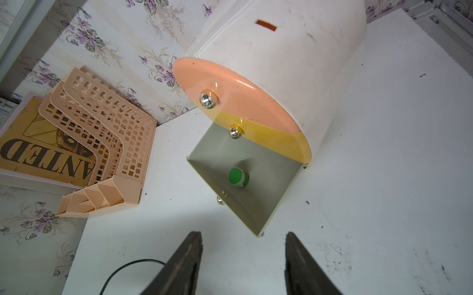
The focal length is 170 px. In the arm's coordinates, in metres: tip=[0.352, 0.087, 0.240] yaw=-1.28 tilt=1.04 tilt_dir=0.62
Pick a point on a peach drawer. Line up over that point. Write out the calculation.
Peach drawer: pixel (230, 84)
Going straight down, the gripper lands at: (305, 242)
Gap right in the picture ≈ -0.011 m
Gap up in the picture ≈ 0.123 m
Picture right, in the arm's axes = (cos(yaw), sin(yaw)) = (cos(-1.28), sin(-1.28)) = (0.287, -0.958)
Picture up, in the arm's axes = (-sin(yaw), cos(yaw)) = (0.958, 0.287)
Move = gap right × picture right + gap up × picture up = -0.011 × (0.287, -0.958) + 0.123 × (0.958, 0.287) = (0.115, 0.046) m
Target = tip + move = (0.352, 0.087) + (0.115, 0.046) = (0.467, 0.133) m
Length of the move = √(0.115² + 0.046²) = 0.124 m
Already lined up (within 0.02 m)? 0.124 ≥ 0.02, so no
